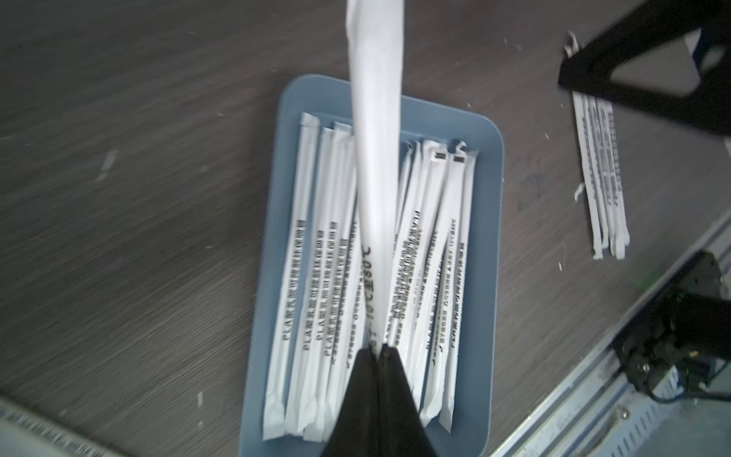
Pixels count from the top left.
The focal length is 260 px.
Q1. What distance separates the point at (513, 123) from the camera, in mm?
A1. About 276 mm

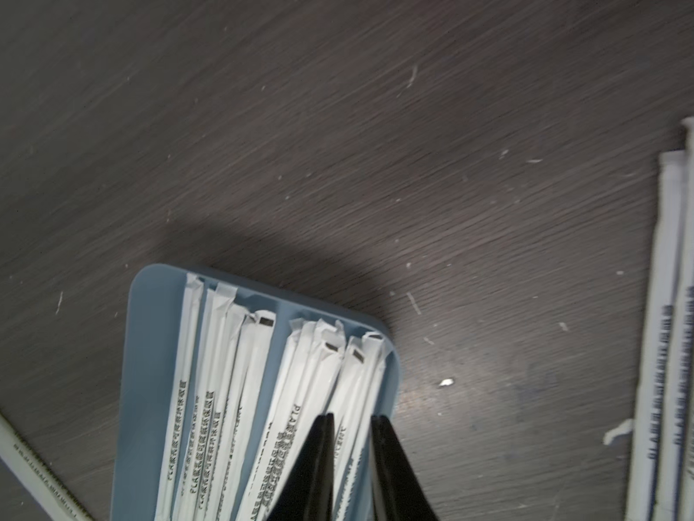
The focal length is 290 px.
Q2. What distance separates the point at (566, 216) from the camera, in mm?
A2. About 169 mm

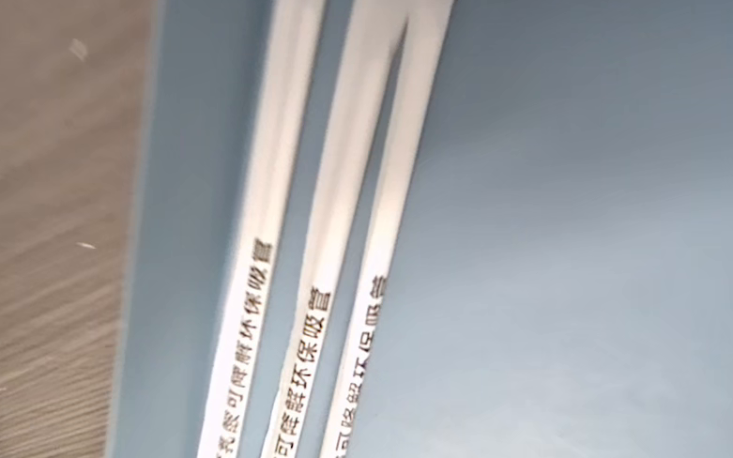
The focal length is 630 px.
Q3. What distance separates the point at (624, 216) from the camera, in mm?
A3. About 156 mm

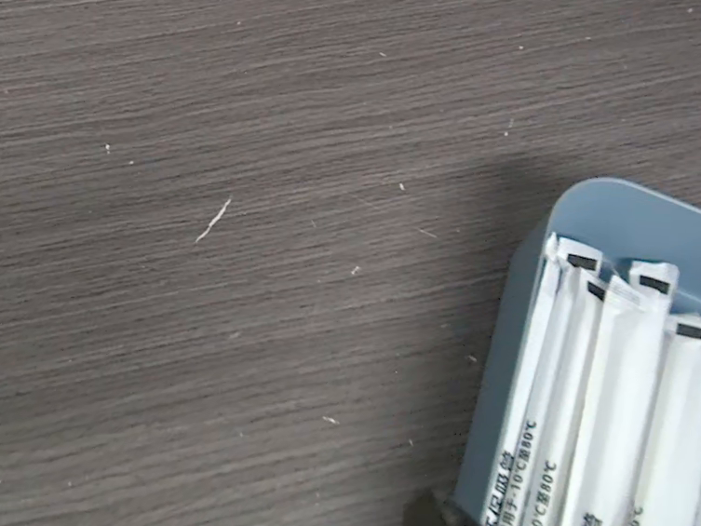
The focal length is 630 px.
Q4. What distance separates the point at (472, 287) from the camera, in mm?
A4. About 285 mm

